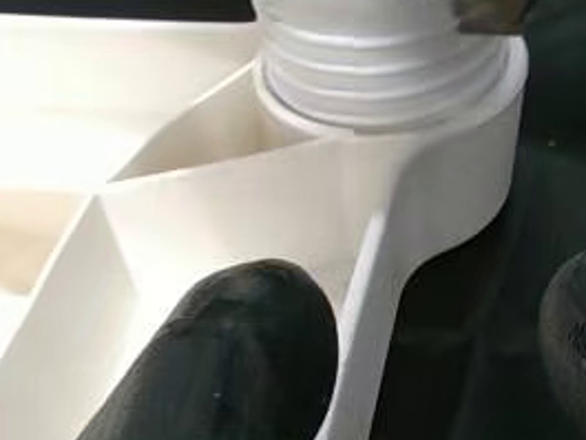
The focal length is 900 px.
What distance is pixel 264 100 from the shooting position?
0.189 meters

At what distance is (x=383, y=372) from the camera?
6.66 inches

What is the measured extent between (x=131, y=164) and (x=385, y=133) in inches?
1.98

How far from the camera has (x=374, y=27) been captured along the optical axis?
0.544 ft

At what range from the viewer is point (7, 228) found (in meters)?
0.192

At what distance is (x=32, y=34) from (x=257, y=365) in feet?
0.511

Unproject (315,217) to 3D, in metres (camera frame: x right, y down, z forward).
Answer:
(0.005, 0.000, 0.179)

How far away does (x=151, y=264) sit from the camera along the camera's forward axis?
18.2 centimetres

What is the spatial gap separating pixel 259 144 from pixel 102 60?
0.044m

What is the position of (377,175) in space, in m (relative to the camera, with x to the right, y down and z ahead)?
(0.017, -0.009, 0.176)

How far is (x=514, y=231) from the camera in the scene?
19.4 centimetres

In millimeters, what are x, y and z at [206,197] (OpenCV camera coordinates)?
(-16, -4, 177)

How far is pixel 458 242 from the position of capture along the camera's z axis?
190 mm

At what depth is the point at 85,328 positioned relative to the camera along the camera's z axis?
0.169 meters

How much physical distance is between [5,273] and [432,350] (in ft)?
0.298

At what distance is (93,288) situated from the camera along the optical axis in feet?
0.569

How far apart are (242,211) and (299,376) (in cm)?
9.3
